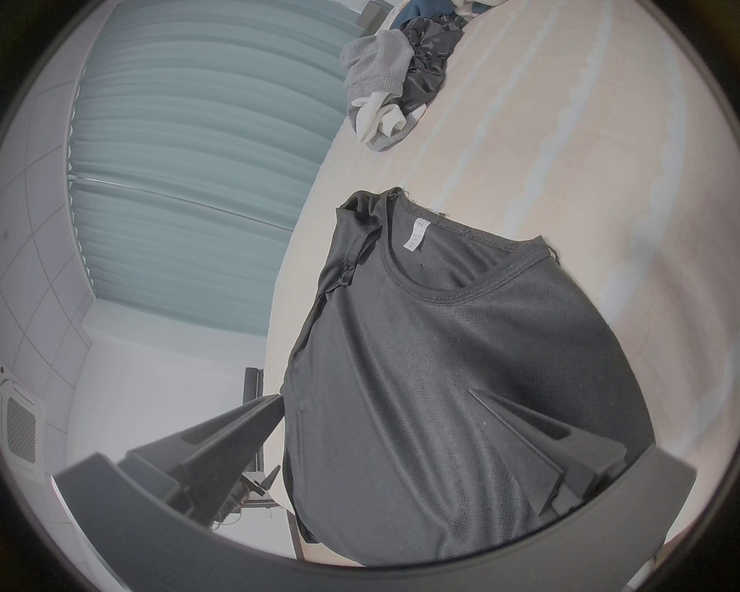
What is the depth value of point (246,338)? 237 centimetres.
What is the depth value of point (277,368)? 68 centimetres.
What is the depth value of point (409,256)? 19 centimetres.
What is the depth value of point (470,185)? 14 centimetres.
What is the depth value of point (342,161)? 54 centimetres.
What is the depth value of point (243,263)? 170 centimetres.
